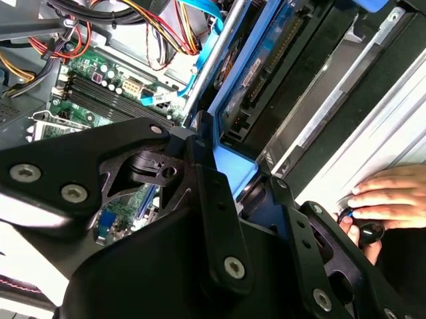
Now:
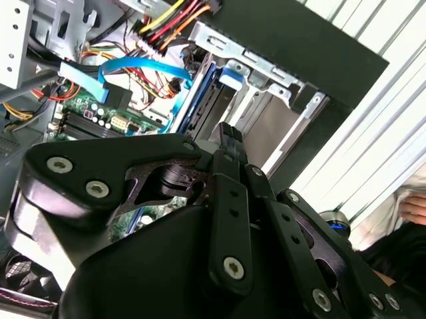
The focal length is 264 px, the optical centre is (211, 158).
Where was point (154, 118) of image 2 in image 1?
[170, 84]
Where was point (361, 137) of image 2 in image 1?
[398, 108]
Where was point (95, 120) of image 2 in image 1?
[104, 84]
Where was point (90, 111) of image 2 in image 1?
[99, 74]
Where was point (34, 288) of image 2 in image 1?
hidden
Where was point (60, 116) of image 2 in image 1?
[66, 78]
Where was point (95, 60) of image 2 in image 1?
[107, 6]
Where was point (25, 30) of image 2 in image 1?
out of view
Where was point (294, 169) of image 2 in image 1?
[356, 114]
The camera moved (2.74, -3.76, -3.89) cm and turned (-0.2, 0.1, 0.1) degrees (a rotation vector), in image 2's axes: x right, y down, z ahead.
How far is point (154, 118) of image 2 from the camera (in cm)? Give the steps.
Same point in image 1: (170, 84)
Lens distortion: small
With the camera's turn undone = (170, 84) rotated by (0.2, -0.1, -0.1) degrees = (169, 83)
Disparity in y = 83 - 118 = -35 px
Pixels from centre = 83 - 158 = -75 px
Depth = (focal length · move down - pixels from centre · move ahead) / disparity = (264 · (-3.76) - (-75) · (-3.89)) / (-35) = (-992.64 - 291.75) / (-35) = -1284.39 / (-35) = 36.7 cm
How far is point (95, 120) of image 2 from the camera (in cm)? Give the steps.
Same point in image 1: (104, 84)
Lens distortion: small
With the camera's turn undone = (104, 84) rotated by (0.2, -0.1, -0.1) degrees = (103, 83)
Disparity in y = 83 - 120 = -37 px
Pixels from centre = 83 - 158 = -75 px
Depth = (focal length · move down - pixels from centre · move ahead) / disparity = (264 · (-3.76) - (-75) · (-3.89)) / (-37) = (-992.64 - 291.75) / (-37) = -1284.39 / (-37) = 34.7 cm
